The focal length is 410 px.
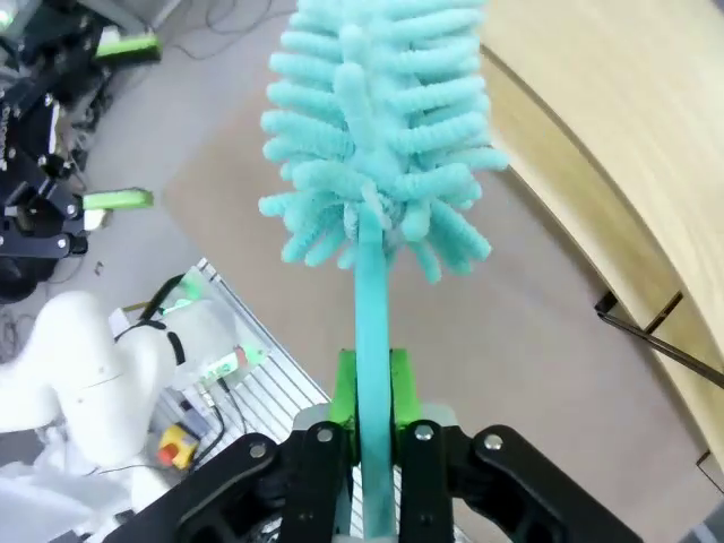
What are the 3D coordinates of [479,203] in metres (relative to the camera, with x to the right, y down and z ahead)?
(0.165, -0.107, 0.551)

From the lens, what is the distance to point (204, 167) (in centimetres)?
62.8

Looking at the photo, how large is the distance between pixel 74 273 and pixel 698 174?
91.73 inches

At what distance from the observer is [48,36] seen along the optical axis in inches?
6.44

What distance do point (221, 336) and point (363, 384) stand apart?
704 mm

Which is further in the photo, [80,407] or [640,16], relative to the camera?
[80,407]

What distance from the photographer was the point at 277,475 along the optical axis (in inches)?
3.64

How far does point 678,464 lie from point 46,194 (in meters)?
0.89

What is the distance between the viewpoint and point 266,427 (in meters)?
0.81

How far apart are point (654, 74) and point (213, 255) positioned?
0.63 meters

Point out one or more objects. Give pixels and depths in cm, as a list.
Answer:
- shelves [611,136]: 20.6 cm

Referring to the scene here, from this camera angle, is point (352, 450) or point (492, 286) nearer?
point (352, 450)

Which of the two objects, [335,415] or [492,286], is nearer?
[335,415]

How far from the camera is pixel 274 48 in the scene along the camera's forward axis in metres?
1.42

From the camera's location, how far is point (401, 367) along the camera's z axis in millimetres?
123

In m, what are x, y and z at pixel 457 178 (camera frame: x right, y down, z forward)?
(0.026, -0.028, 0.108)

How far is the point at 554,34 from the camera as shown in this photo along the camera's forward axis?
0.20 m

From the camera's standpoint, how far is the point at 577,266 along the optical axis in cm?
53.2
